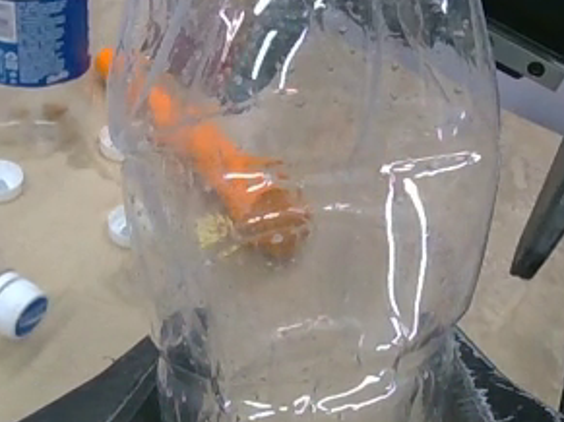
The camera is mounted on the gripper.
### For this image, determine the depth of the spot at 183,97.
Measured from the camera, the spot at 183,97 is 9.2 centimetres away.

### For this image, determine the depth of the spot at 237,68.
Measured from the camera, the spot at 237,68 is 9.0 centimetres away.

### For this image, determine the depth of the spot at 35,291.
Measured from the camera, the spot at 35,291 is 41.4 centimetres away.

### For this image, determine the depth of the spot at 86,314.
Measured from the camera, the spot at 86,314 is 46.1 centimetres away.

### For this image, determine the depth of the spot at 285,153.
Measured from the camera, the spot at 285,153 is 8.9 centimetres away.

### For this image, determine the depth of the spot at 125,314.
Measured from the camera, the spot at 125,314 is 46.7 centimetres away.

